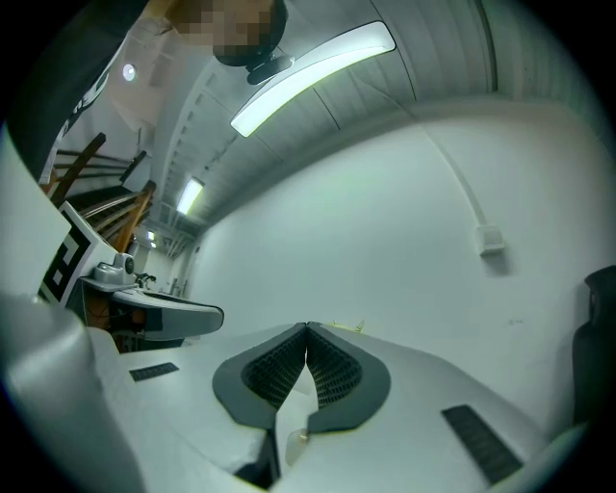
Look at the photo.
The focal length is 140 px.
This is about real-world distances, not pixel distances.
**What is the distance between point column 367, row 244 and point column 440, row 300, measured point to point?**
~33 cm

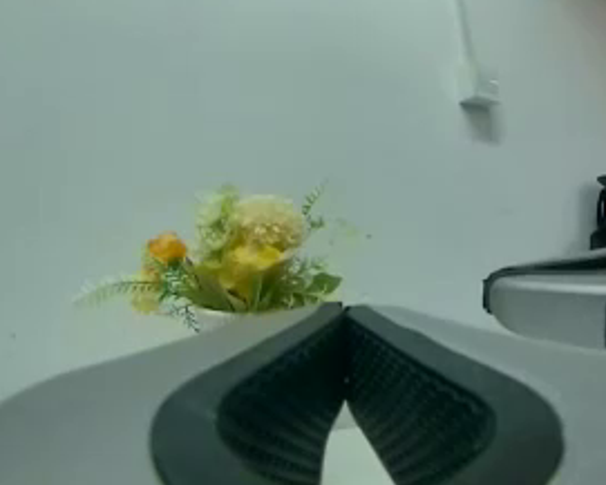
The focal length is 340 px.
**What is the distance between point column 65, row 139 and point column 510, row 175, measured point to point?**
~76 cm

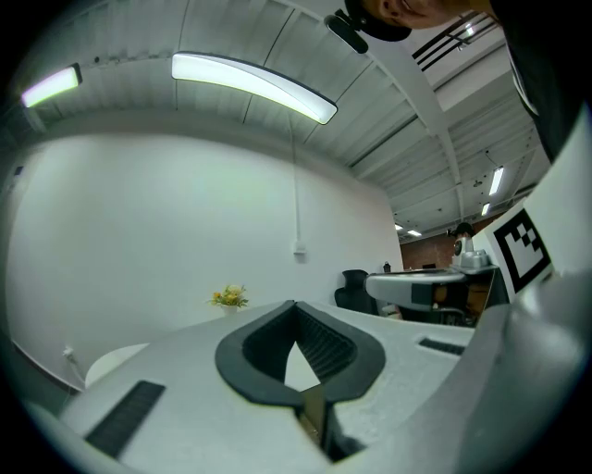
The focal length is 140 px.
**What is the distance between point column 273, row 147 and point column 392, row 168, measured point to point?**
~185 cm

